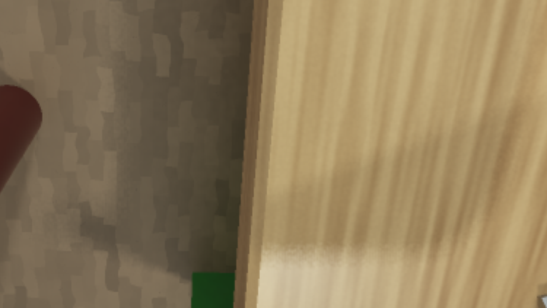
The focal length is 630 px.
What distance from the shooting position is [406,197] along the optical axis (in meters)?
0.110

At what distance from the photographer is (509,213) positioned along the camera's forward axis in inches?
4.46

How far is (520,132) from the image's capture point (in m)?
0.107

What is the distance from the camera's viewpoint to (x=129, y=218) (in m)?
0.978

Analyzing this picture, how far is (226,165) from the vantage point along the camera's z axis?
956 millimetres

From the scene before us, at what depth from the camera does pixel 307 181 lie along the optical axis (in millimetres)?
107

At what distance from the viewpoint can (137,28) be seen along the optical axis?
852 millimetres

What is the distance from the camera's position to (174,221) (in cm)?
98.8
